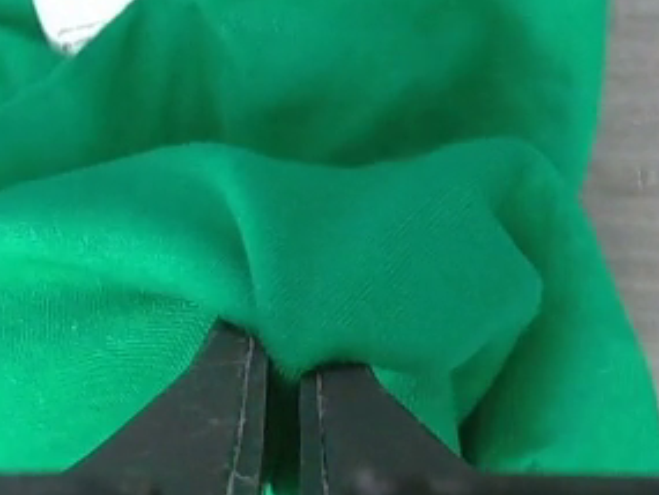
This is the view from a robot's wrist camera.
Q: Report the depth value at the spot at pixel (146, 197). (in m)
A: 0.146
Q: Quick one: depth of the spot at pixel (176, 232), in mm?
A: 137
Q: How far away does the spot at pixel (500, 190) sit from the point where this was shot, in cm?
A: 16.2
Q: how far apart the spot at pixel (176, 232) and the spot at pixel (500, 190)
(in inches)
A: 2.3
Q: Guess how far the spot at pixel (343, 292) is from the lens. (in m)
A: 0.122
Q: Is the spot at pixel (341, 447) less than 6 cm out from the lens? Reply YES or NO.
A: NO.
